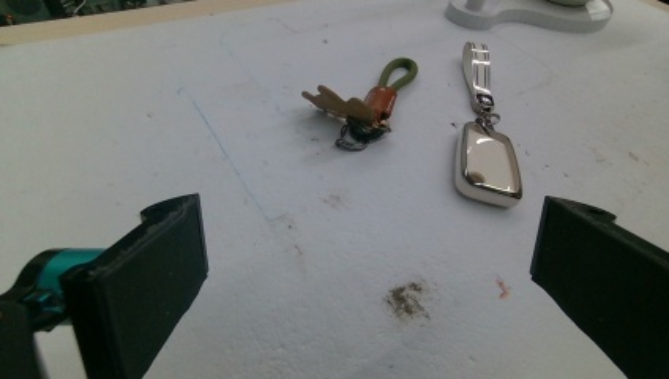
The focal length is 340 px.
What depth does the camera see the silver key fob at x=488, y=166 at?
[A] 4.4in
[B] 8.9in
[B] 8.9in
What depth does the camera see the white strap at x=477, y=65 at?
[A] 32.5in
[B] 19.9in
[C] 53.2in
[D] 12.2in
[D] 12.2in
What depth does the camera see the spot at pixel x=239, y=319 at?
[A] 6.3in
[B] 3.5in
[A] 6.3in
